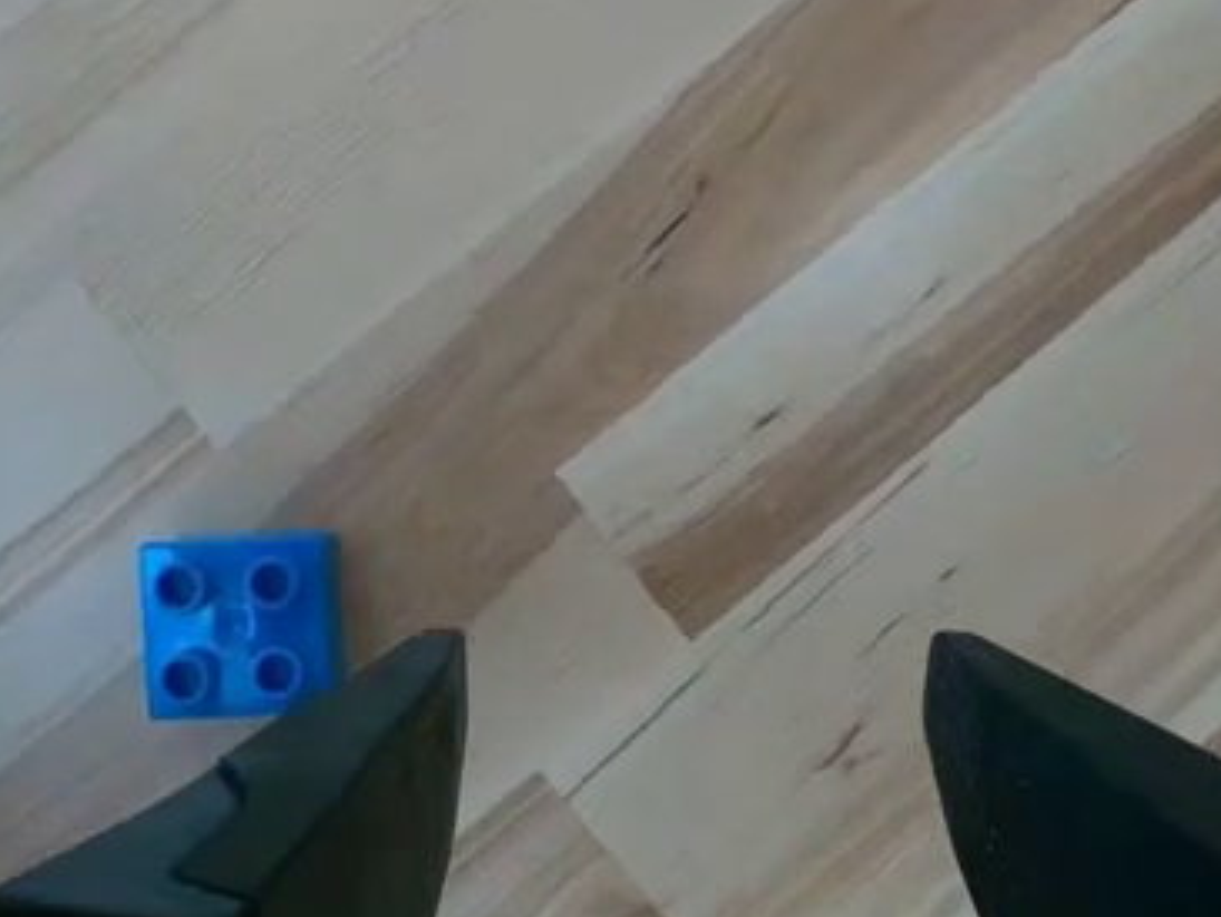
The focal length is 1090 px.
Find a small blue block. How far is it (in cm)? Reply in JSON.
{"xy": [242, 590], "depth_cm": 18.9}
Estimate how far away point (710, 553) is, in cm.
21.5
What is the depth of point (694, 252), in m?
0.213
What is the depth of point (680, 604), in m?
0.215
